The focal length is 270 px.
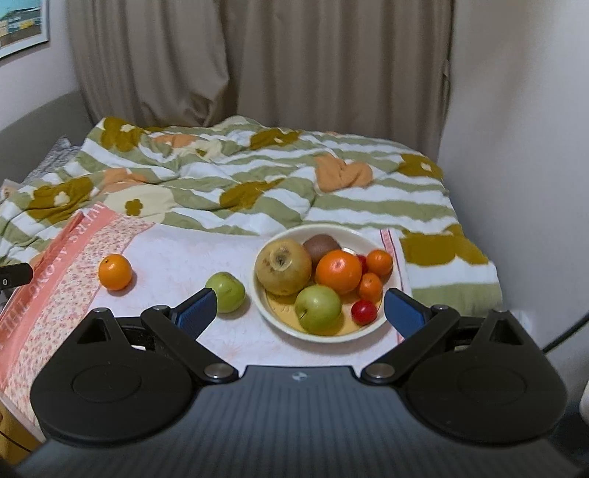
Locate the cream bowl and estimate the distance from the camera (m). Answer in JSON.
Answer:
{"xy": [268, 307], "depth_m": 0.332}

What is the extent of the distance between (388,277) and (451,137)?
1.076 meters

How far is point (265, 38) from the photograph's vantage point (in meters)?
1.127

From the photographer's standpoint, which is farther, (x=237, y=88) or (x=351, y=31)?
(x=237, y=88)

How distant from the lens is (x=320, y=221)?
80.7 cm

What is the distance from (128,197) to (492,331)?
38.98 inches

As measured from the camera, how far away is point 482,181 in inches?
33.84

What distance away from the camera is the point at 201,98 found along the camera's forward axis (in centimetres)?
126.7

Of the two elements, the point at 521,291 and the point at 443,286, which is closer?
the point at 443,286

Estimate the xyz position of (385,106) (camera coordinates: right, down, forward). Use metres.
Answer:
(0.471, -0.640, 1.324)

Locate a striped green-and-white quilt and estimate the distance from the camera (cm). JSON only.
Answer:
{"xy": [258, 177], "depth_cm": 96.1}

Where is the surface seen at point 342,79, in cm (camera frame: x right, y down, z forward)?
(22.8, -74.2, 124.0)

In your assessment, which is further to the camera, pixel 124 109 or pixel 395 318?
pixel 124 109

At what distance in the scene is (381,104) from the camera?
51.60 inches

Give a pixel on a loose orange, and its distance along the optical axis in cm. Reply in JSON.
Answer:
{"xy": [115, 271], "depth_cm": 33.9}

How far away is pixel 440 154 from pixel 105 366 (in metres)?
1.477

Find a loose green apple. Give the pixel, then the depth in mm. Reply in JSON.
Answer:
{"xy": [225, 292], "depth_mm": 321}

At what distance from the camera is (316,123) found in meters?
1.430

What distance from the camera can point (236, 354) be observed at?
11.74 inches

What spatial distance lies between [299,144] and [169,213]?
63.0 cm

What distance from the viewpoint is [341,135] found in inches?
50.79
